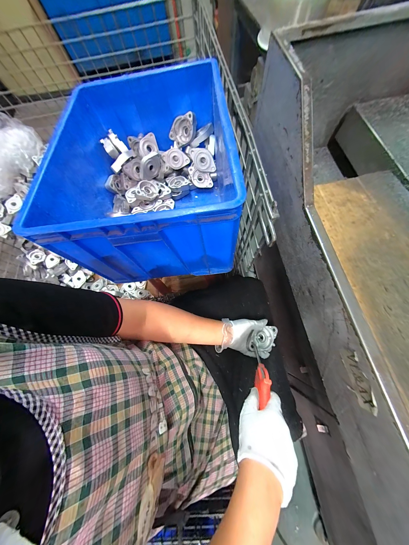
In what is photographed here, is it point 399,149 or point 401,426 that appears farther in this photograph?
point 399,149

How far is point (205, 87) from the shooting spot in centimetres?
55.4

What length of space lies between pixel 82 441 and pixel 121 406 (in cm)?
4.4

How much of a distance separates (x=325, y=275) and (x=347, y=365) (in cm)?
13.8

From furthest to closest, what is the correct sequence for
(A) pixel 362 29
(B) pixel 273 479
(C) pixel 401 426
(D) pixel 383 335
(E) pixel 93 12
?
(E) pixel 93 12 > (A) pixel 362 29 > (D) pixel 383 335 > (B) pixel 273 479 > (C) pixel 401 426

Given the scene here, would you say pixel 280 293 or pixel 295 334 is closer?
pixel 295 334

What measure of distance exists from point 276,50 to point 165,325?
0.559 meters

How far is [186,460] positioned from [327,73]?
33.88 inches

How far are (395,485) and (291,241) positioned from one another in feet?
1.200

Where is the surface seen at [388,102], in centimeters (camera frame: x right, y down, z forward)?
(45.5, -41.9, 42.4)

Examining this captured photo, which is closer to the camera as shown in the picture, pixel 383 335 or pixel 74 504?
pixel 74 504

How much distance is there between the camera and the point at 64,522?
0.401 feet

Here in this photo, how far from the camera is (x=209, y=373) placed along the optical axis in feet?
1.396

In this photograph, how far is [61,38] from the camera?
75.0 cm

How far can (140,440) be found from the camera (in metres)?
0.195

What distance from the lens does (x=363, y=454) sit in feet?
0.848

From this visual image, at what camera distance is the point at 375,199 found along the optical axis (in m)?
0.321

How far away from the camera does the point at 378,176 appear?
34.1 centimetres

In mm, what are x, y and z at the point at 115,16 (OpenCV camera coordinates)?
(-361, -1040, 697)

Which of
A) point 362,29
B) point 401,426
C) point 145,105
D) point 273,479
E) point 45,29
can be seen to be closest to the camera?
point 401,426

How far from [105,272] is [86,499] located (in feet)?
1.463

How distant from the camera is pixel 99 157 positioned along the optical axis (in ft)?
1.813

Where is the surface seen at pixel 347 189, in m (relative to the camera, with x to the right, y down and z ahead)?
(0.279, -0.162, 0.336)
